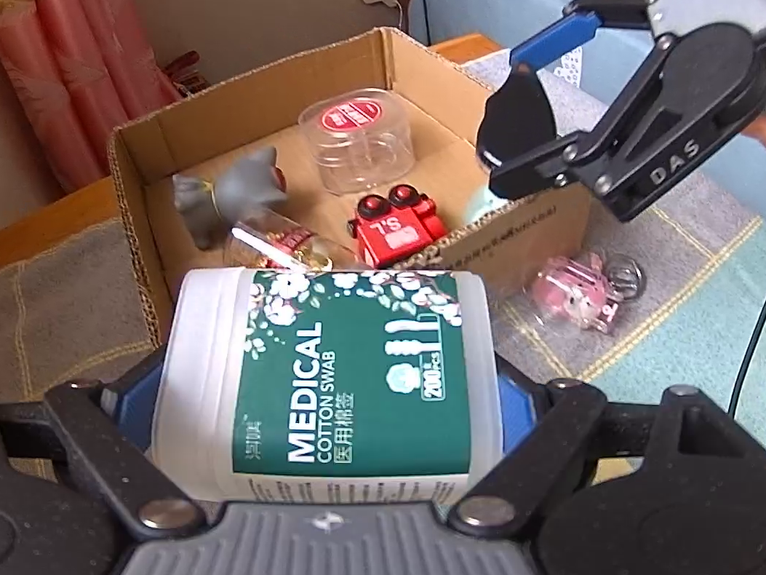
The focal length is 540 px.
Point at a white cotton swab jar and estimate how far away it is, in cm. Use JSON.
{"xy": [334, 378], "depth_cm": 11.7}
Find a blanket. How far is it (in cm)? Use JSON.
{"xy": [697, 319], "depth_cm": 27.5}
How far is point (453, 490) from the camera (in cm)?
10.3
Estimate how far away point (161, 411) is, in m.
0.113
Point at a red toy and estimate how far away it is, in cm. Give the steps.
Location: (392, 225)
Edges: (354, 239), (436, 210)
Size in pixels = √((436 - 354)² + (239 - 210)²) = 87 px
Real size ≈ 5.4 cm
Distance from the camera = focal length · real size / size in pixels = 540 · 5.4 / 87 = 33.5 cm
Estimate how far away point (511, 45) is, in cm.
103.1
